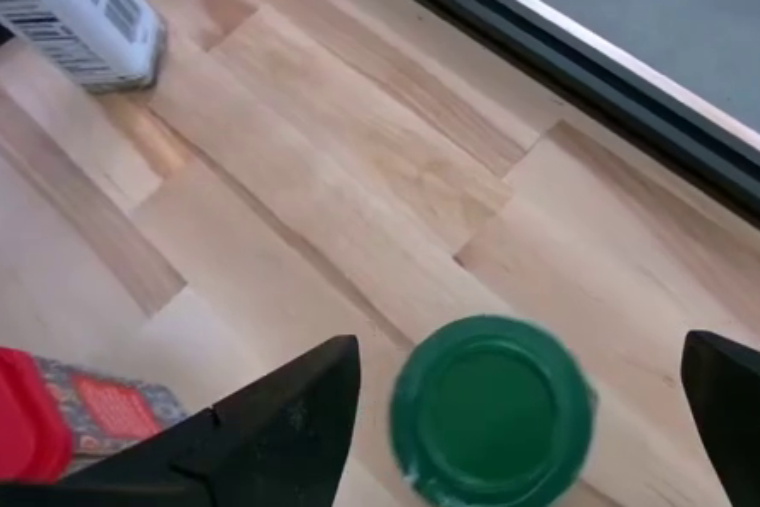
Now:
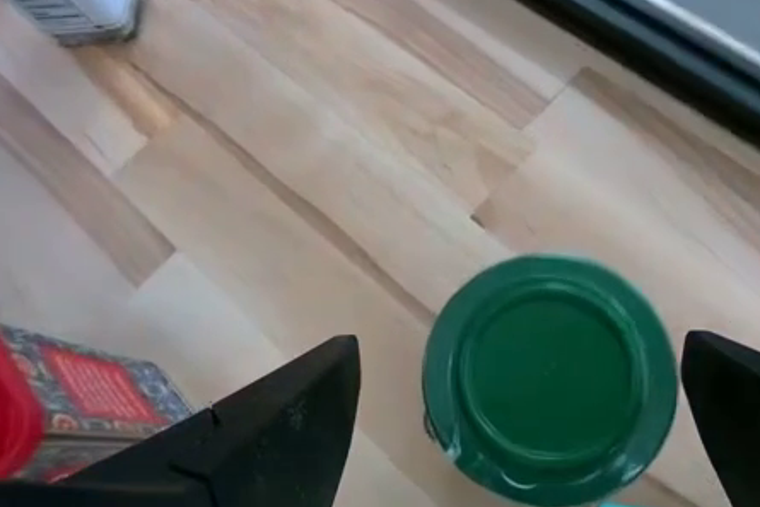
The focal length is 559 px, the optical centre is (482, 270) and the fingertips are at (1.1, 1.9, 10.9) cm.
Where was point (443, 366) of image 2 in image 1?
[408, 403]
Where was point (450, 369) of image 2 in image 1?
[413, 406]
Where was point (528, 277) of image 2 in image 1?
[483, 334]
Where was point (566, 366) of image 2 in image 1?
[506, 409]
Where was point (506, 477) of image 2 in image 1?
[454, 499]
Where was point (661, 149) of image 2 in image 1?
[624, 196]
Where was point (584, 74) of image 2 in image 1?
[559, 126]
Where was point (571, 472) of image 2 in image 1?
[505, 495]
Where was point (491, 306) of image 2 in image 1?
[450, 354]
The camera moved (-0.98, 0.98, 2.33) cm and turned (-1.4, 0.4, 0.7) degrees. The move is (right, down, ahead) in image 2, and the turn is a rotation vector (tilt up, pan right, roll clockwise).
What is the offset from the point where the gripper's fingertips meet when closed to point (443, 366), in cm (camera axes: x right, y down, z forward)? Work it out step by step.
In image 1: (408, 403)
Lens distortion: small
With the camera's turn undone = (408, 403) rotated by (1.4, -0.4, -0.7) degrees = (406, 390)
Disparity in x = 406 - 443 = -37 px
Pixels from centre = 406 - 482 = -76 px
Depth = (focal length * move right - pixels from centre * move ahead) / disparity = (559 * (-0.98) - (-76) * 2.33) / (-37) = (-547.82 - (-177.08)) / (-37) = -370.74 / (-37) = 10.0 cm
Right of the camera = (x - centre x) * depth / focal length = (443 - 482) * 10.0 / 559 = -0.7 cm
Down from the camera = (y - centre y) * depth / focal length = (366 - 270) * 10.0 / 559 = 1.7 cm
From the fingertips = (right, down, depth) - fingertips = (-0.7, 1.7, 10.0) - (1.1, 1.9, 10.9) = (-1.8, -0.2, -0.9) cm
Is that point where the fingertips would close? yes
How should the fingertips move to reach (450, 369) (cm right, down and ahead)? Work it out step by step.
In image 1: (413, 406)
Lens distortion: small
With the camera's turn undone = (413, 406) rotated by (1.4, -0.4, -0.7) degrees = (411, 393)
Disparity in x = 411 - 450 = -39 px
Pixels from centre = 411 - 482 = -71 px
Depth = (focal length * move right - pixels from centre * move ahead) / disparity = (559 * (-0.98) - (-71) * 2.33) / (-39) = (-547.82 - (-165.43)) / (-39) = -382.39 / (-39) = 9.8 cm
Right of the camera = (x - centre x) * depth / focal length = (450 - 482) * 9.8 / 559 = -0.6 cm
Down from the camera = (y - centre y) * depth / focal length = (369 - 270) * 9.8 / 559 = 1.7 cm
From the fingertips = (right, down, depth) - fingertips = (-0.6, 1.7, 9.8) - (1.1, 1.9, 10.9) = (-1.7, -0.2, -1.1) cm
Is that point where the fingertips would close? yes
